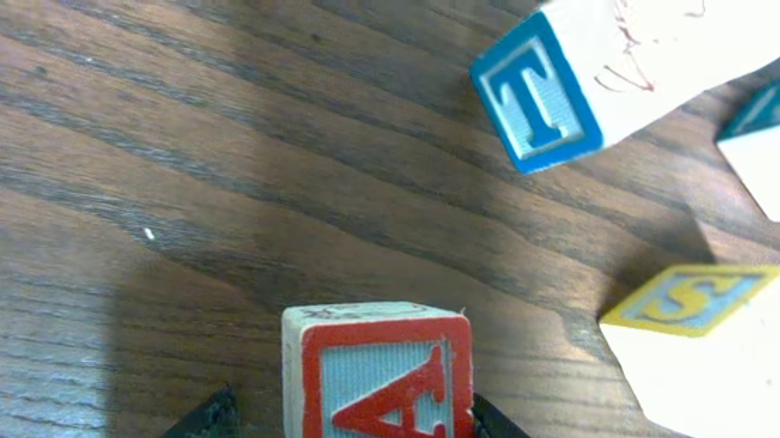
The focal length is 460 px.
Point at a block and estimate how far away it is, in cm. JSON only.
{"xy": [699, 331], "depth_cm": 9.5}
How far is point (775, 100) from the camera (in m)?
0.128
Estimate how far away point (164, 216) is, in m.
0.096
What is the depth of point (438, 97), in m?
0.112
